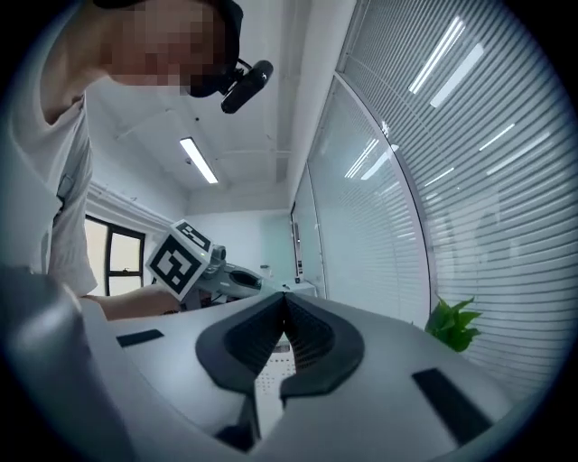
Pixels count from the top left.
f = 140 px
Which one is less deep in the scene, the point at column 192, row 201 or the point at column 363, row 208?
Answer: The point at column 363, row 208 is nearer.
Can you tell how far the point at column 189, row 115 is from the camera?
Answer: Roughly 1.53 metres from the viewpoint.
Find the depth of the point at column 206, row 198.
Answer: That's 3.65 metres.
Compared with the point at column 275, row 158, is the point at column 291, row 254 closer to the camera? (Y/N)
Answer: N
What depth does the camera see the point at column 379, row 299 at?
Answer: Close to 0.61 metres.
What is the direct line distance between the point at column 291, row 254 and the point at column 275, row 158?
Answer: ~2.39 metres
